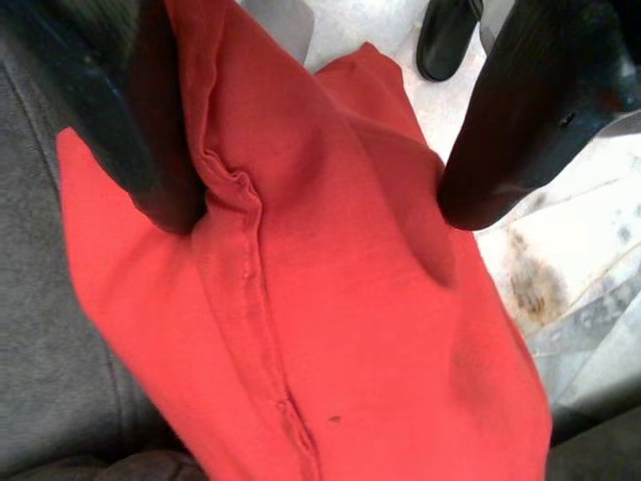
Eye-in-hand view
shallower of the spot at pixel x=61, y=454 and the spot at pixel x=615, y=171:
spot at pixel x=61, y=454
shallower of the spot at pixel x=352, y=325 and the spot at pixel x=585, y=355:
spot at pixel x=352, y=325
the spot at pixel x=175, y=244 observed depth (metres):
0.10
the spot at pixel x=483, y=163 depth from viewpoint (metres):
0.08
